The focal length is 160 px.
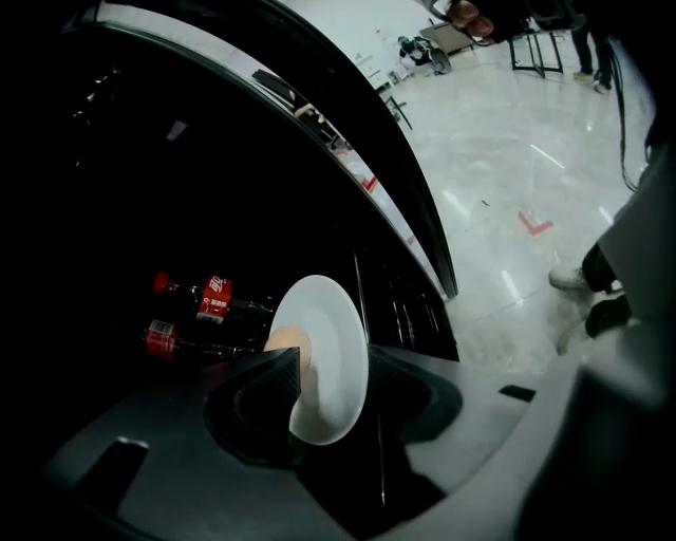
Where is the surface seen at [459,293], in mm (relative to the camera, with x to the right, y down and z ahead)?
(543, 107, 600)

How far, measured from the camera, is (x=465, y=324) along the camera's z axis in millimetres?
538

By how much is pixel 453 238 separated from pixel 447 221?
11.8 cm

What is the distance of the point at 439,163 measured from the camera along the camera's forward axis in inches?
35.91

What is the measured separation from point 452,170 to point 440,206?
1.080 ft

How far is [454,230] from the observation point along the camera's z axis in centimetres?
71.1

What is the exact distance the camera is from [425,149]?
1.048m

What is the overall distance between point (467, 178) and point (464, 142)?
1.464 feet

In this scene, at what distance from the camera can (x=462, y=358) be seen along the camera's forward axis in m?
0.494

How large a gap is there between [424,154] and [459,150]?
28.8 centimetres

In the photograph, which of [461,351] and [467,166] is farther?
[467,166]

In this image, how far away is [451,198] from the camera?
777 millimetres

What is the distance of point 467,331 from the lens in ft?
1.714

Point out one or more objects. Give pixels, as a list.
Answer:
- white plate (339, 348)

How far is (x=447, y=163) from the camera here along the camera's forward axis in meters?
0.871

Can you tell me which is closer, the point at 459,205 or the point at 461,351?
the point at 461,351

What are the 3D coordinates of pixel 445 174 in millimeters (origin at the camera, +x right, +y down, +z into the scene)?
(724, -633, 856)
